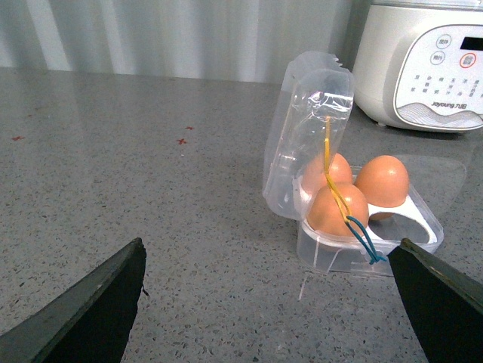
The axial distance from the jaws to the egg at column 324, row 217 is 9.2 cm.
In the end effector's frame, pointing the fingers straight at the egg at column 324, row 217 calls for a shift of 4.9 cm to the right and 5.3 cm down.
